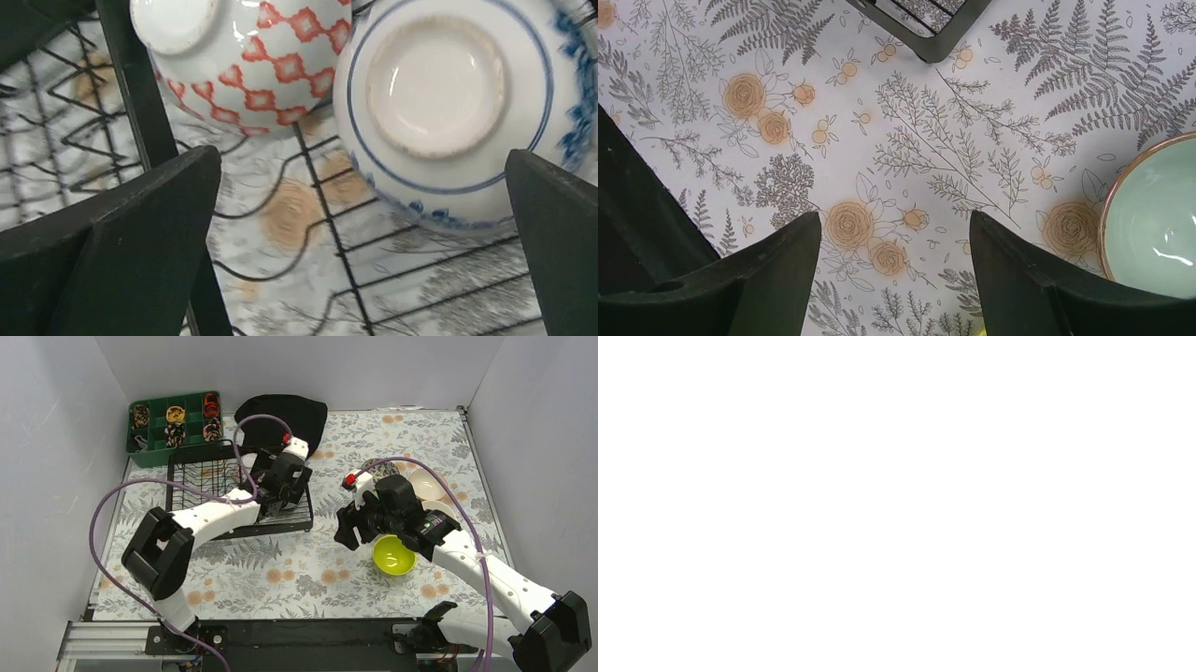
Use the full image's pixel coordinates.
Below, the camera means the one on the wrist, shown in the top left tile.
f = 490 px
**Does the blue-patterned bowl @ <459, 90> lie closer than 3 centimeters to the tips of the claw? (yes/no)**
no

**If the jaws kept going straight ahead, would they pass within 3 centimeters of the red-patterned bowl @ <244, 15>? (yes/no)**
no

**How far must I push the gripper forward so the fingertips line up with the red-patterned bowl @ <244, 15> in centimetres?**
7.9 centimeters

